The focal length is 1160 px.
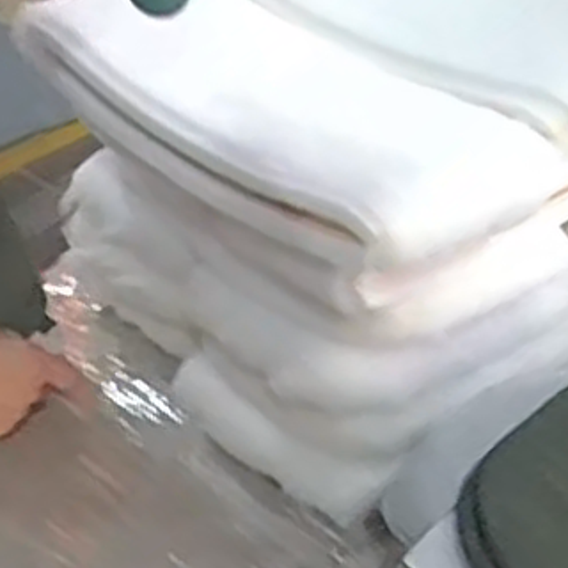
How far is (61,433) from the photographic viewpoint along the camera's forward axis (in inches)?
41.70

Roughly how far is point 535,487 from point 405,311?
0.148m

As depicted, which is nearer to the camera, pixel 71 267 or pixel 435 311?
pixel 435 311

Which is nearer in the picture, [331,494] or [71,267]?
[331,494]

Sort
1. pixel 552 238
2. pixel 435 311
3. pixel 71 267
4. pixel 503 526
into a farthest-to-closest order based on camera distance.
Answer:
pixel 71 267 > pixel 552 238 > pixel 435 311 > pixel 503 526

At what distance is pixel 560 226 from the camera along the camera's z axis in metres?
0.923

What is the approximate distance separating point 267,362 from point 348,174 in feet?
0.700

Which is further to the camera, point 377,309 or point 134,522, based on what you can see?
point 134,522

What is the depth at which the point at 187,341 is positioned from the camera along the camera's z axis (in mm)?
1068

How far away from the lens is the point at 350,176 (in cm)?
76.4

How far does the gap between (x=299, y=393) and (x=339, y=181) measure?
0.703 ft

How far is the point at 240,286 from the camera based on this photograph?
94.3 cm

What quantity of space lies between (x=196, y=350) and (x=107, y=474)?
13.3cm

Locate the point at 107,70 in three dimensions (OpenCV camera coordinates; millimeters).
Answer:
(-141, -171, 921)

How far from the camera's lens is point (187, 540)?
0.954 m

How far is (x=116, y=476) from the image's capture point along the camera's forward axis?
1016 mm

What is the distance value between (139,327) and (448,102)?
0.406m

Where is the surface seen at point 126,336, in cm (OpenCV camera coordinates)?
(-15.4, 5.1, 113.2)

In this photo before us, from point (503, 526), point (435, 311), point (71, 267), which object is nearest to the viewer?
point (503, 526)

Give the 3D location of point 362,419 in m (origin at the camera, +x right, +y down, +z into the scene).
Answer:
(0.061, 0.104, 0.895)

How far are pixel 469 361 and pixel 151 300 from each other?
299mm

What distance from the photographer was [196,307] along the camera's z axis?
3.234 ft

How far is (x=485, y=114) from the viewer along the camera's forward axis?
2.816 feet
